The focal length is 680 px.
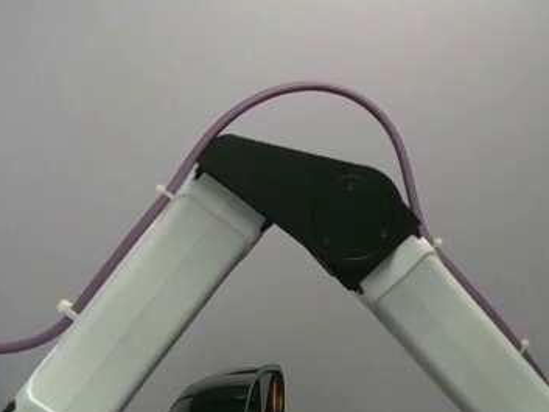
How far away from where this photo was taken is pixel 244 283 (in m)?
0.852

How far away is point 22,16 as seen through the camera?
34.52 inches

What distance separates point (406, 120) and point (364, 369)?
307 millimetres

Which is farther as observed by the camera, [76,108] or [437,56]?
[76,108]

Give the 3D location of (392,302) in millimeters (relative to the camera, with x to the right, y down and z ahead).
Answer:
(74, 60, 417)

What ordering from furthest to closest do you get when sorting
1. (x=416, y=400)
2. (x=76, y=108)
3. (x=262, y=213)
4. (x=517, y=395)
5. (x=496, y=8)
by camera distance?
(x=76, y=108)
(x=416, y=400)
(x=496, y=8)
(x=517, y=395)
(x=262, y=213)

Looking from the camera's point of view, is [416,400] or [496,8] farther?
[416,400]

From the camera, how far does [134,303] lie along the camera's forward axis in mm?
405

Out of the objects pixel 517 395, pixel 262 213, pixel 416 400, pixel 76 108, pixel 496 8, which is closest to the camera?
pixel 262 213

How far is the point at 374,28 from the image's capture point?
768 millimetres

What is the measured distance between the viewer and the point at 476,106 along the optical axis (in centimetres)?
75.0

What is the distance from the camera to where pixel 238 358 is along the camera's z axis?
868 millimetres

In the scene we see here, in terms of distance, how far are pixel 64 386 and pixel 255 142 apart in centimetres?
17.7

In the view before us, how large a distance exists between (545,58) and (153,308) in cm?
53.6

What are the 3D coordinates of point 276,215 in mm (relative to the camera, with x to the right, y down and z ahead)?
(2, 5, 393)

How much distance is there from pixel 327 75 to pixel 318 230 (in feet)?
1.411

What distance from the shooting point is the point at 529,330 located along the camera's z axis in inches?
30.35

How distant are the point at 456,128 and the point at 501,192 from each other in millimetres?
90

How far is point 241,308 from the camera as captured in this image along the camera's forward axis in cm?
85.8

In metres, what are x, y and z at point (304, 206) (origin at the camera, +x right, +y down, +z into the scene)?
(0.018, 0.000, 0.393)

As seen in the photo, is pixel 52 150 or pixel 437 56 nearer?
pixel 437 56

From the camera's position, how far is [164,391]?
2.959 feet

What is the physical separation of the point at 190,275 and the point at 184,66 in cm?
47.8
